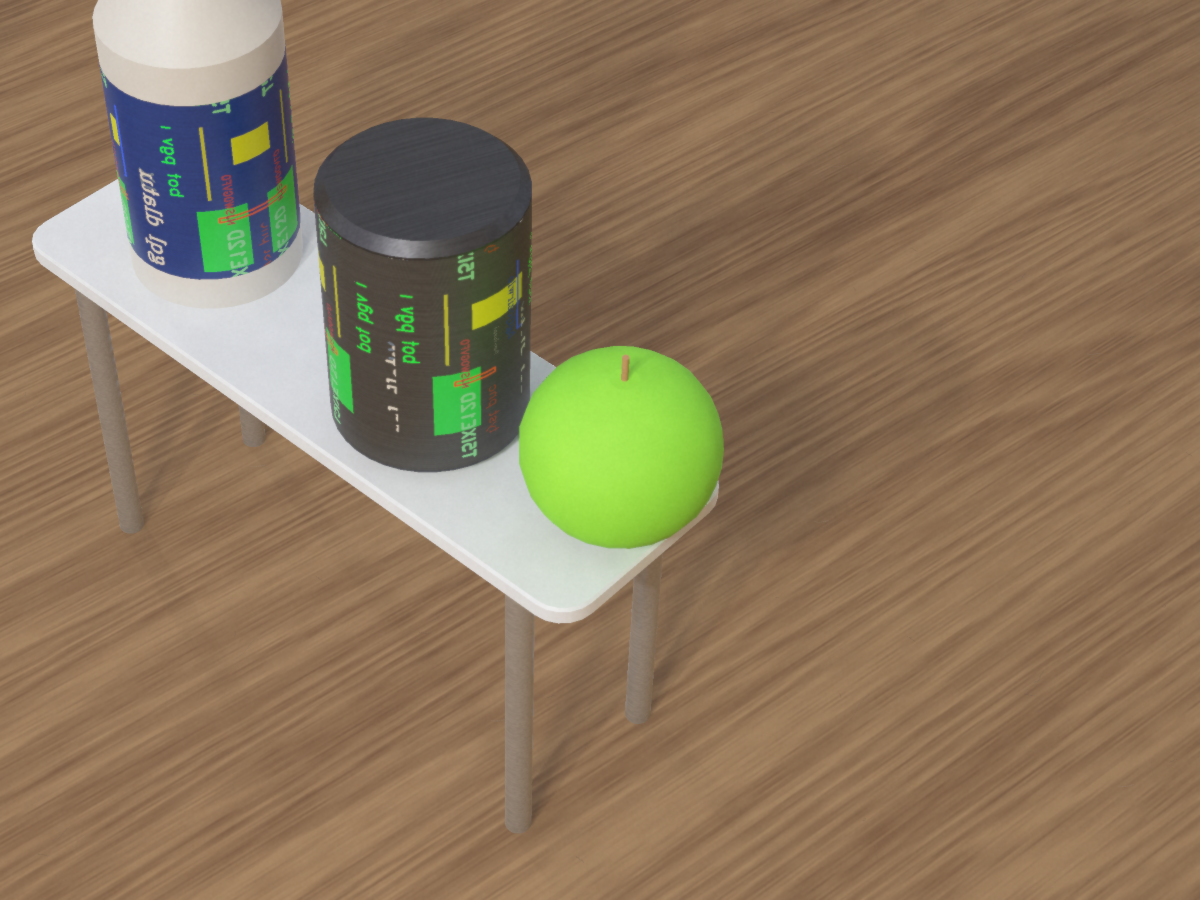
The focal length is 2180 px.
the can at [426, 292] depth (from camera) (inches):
28
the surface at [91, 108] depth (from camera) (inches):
47
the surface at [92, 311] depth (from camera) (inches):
35
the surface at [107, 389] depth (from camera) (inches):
36
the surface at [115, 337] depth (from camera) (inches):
42
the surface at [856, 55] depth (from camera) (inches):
49
